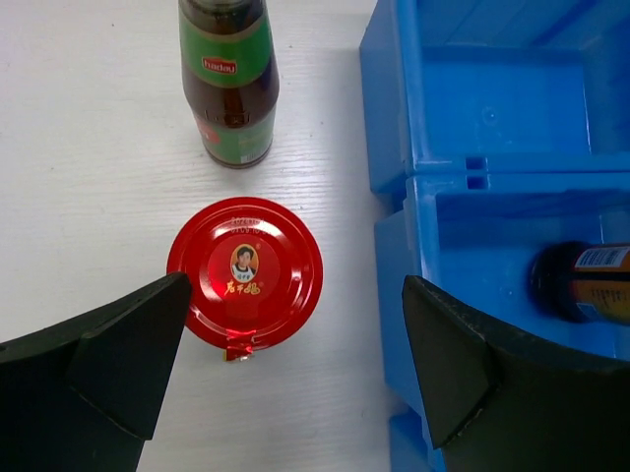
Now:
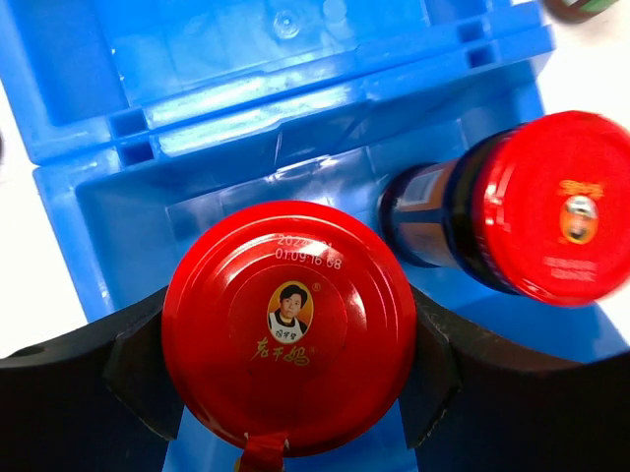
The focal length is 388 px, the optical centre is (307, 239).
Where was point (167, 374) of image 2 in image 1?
on the gripper
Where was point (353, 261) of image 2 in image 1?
out of view
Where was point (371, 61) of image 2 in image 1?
[623, 165]
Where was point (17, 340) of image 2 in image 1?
hidden
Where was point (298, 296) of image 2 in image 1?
moved
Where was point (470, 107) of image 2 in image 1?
[620, 210]
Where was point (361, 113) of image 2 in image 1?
[594, 195]
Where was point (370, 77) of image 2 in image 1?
[621, 174]
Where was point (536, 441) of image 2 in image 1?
on the gripper
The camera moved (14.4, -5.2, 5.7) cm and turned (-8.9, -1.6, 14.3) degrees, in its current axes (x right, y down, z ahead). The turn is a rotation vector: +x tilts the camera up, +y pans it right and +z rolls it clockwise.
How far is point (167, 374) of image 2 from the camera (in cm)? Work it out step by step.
Match in image 1: it moves with the camera, so can't triangulate
Estimated depth ≈ 9.9 cm
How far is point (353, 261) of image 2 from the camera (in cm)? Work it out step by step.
Match in image 1: out of view, so can't triangulate
Estimated depth ≈ 9.4 cm
